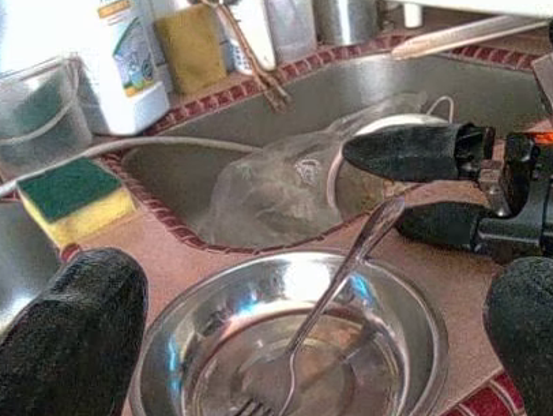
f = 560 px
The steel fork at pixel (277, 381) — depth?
264 mm

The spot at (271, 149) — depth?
647 mm

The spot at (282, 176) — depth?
622 mm

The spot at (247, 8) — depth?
652 mm

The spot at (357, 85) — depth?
728 mm

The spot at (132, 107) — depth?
575 mm

